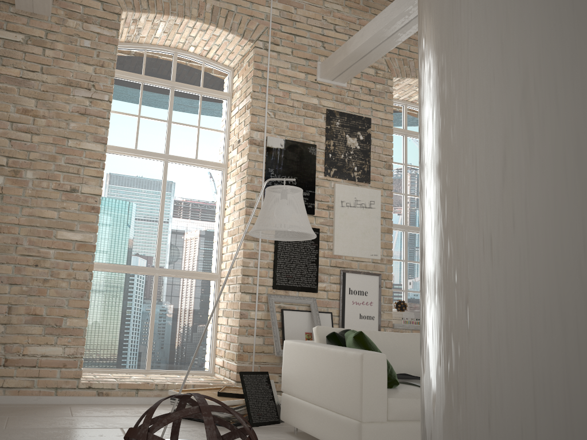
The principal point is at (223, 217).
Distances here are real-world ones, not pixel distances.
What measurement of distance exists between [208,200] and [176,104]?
116 cm

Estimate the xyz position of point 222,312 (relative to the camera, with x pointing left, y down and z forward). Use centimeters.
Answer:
(0, 102, 547)

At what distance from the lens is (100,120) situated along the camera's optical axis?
485 centimetres

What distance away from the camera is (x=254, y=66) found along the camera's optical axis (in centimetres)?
548

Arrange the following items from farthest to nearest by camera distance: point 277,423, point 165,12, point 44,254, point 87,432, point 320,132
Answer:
point 320,132 → point 165,12 → point 44,254 → point 277,423 → point 87,432

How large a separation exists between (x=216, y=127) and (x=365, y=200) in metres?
1.89

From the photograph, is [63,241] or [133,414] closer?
[133,414]

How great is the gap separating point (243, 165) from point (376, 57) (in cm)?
173

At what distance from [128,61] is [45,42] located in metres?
1.15

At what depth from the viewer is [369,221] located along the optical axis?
222 inches

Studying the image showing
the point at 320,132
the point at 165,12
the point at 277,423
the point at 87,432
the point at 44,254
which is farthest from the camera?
the point at 320,132

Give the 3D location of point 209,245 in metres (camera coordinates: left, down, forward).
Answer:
(0.15, 0.32, 5.74)

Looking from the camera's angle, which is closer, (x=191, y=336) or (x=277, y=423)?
(x=277, y=423)

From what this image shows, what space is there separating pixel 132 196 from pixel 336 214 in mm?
2214

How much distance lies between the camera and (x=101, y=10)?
198 inches

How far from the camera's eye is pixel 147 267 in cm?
545

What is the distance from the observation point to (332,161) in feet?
18.4

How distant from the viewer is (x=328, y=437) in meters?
3.23

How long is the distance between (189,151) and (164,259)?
1272 millimetres

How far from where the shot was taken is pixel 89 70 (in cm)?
488

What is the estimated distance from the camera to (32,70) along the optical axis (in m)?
4.71

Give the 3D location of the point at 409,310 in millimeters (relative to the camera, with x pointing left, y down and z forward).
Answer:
(-2238, 1118, 6152)
